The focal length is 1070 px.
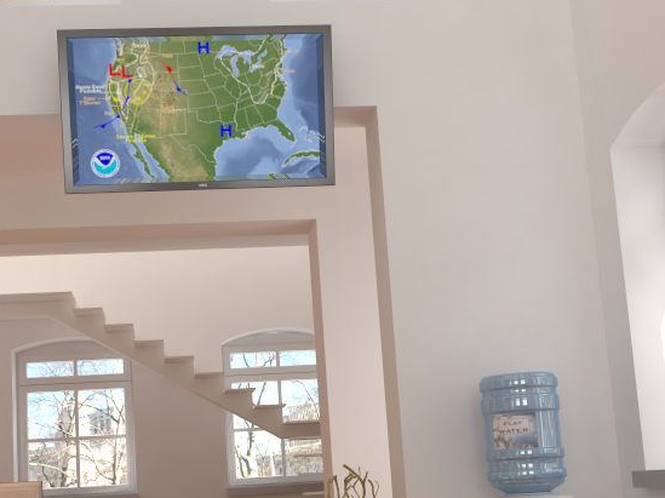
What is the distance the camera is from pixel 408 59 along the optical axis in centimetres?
590

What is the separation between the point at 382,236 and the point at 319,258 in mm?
2370

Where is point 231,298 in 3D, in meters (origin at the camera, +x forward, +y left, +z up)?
(11.95, 1.13, -0.56)

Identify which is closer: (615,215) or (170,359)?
(615,215)

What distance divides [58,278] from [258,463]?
375cm

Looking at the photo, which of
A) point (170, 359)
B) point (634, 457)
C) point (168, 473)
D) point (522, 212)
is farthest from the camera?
point (168, 473)

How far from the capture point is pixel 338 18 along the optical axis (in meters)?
5.89

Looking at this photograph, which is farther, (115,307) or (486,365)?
(115,307)

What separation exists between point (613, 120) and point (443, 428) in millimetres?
1773

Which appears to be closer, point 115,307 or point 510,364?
point 510,364

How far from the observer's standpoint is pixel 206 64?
5493mm

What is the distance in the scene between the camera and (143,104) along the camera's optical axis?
17.9ft

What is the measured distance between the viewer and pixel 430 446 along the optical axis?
5456 mm

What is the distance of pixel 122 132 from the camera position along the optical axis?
5443mm

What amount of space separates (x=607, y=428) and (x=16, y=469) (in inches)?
303

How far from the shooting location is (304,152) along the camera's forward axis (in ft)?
18.3

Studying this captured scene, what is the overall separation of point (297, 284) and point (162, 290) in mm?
1510

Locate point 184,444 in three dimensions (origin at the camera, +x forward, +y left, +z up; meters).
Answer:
(11.52, 1.61, -2.12)

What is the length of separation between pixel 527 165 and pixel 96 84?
2312 mm

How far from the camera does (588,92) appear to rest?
5.88 m

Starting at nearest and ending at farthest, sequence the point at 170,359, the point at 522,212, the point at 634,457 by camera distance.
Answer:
the point at 634,457 → the point at 522,212 → the point at 170,359

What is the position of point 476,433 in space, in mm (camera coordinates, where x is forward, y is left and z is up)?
(5509, -734, -942)

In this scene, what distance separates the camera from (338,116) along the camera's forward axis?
5.95 meters
